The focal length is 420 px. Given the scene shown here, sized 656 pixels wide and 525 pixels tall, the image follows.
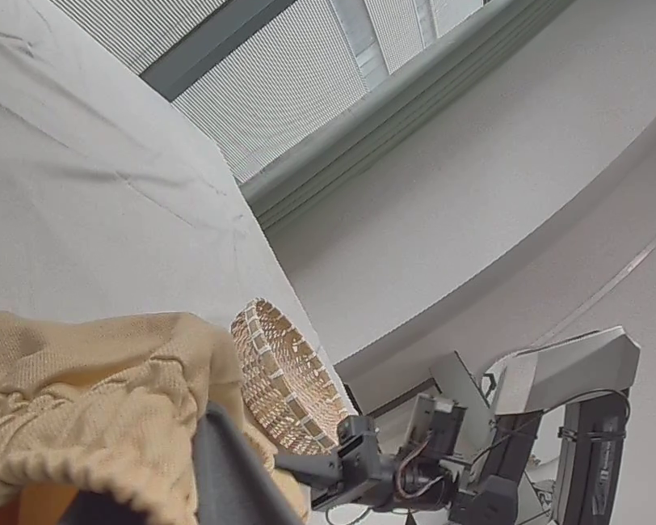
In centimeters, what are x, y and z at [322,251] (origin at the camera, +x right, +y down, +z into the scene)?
(-2.6, -5.4, 224.3)

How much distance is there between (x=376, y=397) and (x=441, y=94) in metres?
1.785

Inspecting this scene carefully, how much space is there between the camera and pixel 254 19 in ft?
4.187

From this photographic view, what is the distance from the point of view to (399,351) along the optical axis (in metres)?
2.695

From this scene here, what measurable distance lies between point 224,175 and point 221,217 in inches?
17.40

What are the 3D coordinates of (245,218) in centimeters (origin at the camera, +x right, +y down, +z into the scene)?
(-25.6, -13.8, 130.8)

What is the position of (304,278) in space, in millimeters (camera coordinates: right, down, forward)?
(-117, 84, 2241)

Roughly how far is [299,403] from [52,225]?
1.232 feet

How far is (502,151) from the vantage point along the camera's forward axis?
2.127 metres

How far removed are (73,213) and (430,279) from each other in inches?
72.57

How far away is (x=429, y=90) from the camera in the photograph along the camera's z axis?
201.0cm

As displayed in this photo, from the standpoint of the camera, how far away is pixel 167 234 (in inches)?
26.54

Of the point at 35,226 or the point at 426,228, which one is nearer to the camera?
the point at 35,226

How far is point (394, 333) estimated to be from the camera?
218.5 centimetres

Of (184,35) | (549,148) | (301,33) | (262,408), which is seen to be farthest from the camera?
(549,148)

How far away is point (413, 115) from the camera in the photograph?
2107 millimetres

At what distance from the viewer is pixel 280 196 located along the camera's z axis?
80.21 inches

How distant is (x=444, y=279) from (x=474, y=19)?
1214 mm

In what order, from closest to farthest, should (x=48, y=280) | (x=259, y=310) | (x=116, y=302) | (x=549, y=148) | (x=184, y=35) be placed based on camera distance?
(x=48, y=280) → (x=116, y=302) → (x=259, y=310) → (x=184, y=35) → (x=549, y=148)

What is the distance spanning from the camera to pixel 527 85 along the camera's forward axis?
2.147m

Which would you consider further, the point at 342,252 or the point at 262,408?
the point at 342,252

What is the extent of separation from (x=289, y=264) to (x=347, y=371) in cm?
68.1

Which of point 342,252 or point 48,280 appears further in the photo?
point 342,252
